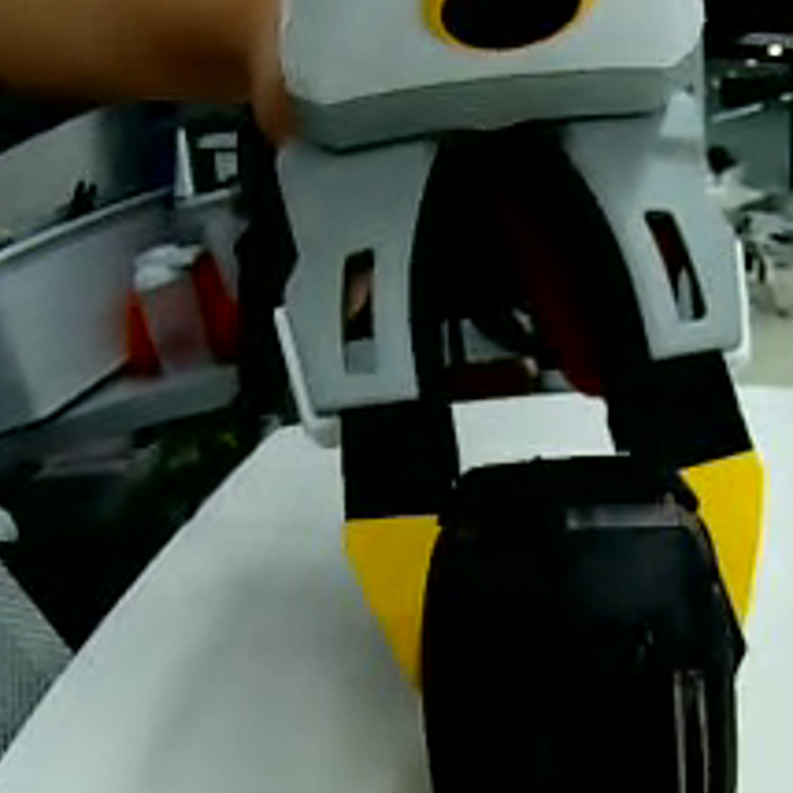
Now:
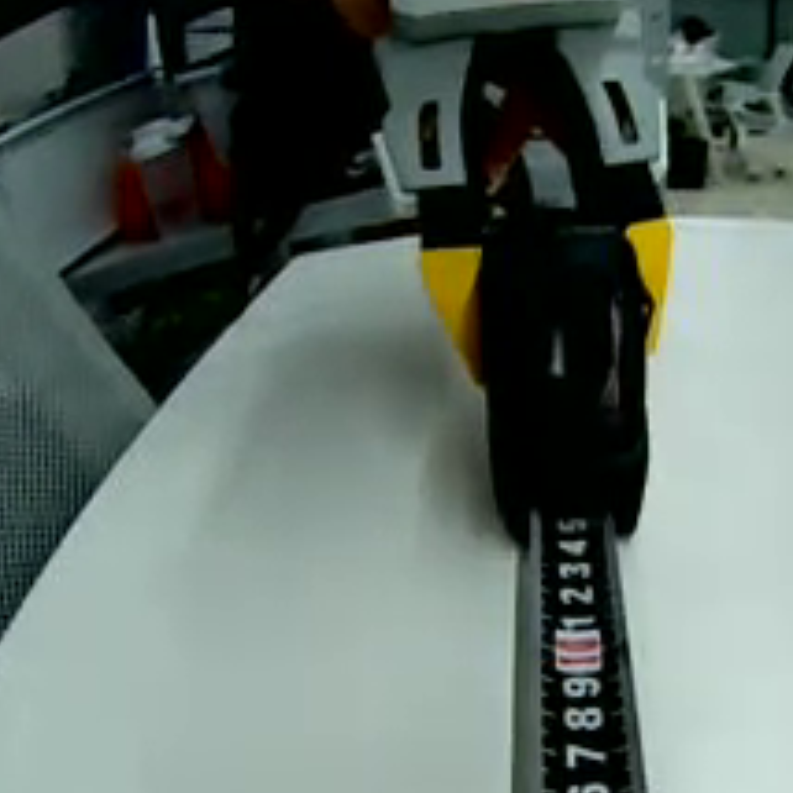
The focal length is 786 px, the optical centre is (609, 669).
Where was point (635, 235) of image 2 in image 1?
[700, 482]
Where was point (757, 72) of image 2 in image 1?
[783, 201]
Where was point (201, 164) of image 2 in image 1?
[209, 297]
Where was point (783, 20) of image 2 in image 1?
out of view
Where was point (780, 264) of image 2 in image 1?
out of view
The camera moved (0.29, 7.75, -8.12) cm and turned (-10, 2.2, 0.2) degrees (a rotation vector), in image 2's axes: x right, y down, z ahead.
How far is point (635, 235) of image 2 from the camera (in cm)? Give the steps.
In image 1: (700, 482)
Lens distortion: too large to triangulate
Estimated depth ~ 23.0 cm
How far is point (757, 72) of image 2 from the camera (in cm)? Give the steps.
In image 1: (783, 201)
Lens distortion: too large to triangulate
Estimated depth ~ 406.1 cm
